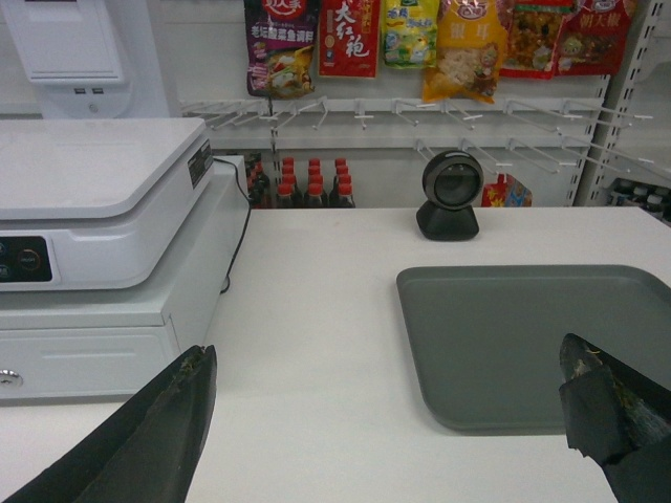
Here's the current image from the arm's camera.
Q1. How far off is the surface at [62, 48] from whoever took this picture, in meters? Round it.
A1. 0.54 m.

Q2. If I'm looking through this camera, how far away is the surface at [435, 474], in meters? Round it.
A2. 0.34 m.

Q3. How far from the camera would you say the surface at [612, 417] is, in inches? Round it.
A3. 3 in.

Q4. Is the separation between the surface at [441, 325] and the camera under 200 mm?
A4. No.

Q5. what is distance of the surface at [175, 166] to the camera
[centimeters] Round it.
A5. 43 cm.

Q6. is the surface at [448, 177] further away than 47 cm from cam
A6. Yes.

